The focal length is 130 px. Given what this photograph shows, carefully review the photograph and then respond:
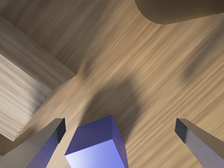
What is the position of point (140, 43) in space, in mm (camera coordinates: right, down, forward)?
(29, -40, 128)

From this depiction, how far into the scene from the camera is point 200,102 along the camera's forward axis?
0.142m

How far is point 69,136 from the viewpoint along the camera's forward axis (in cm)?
15.0

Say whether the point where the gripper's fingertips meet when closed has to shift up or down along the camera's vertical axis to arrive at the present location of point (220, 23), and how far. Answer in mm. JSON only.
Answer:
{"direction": "up", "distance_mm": 94}

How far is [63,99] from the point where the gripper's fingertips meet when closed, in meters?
0.069

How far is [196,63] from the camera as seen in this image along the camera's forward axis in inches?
5.23

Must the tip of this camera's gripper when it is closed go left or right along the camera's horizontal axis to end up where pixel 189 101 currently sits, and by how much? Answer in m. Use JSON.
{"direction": "right", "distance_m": 0.078}

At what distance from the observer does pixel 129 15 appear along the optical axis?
0.122 m

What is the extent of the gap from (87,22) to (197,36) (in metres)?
0.109

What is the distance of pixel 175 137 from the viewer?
152mm

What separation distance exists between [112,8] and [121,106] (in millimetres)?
98

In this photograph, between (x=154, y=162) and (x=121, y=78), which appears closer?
(x=121, y=78)

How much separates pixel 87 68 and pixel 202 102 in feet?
0.433

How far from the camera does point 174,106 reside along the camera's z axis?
143 mm

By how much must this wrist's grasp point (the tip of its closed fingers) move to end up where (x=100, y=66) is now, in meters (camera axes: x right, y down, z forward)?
(-0.020, -0.054, 0.019)

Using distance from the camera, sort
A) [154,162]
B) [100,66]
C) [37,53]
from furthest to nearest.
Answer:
[154,162]
[100,66]
[37,53]

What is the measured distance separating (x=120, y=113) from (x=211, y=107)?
102mm

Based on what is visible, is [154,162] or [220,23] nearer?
[220,23]

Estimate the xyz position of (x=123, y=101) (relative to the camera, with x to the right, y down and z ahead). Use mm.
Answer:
(13, 19, 141)

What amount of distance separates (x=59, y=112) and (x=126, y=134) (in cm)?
8.0

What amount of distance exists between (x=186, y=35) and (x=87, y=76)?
0.107m

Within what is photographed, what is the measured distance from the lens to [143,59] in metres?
0.131

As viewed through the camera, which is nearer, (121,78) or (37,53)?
(37,53)

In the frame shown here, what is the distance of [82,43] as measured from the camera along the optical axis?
0.127m

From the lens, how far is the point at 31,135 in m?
0.149

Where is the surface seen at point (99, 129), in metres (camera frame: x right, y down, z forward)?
(-0.012, 0.044, 0.124)

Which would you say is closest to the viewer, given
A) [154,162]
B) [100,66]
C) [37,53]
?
[37,53]
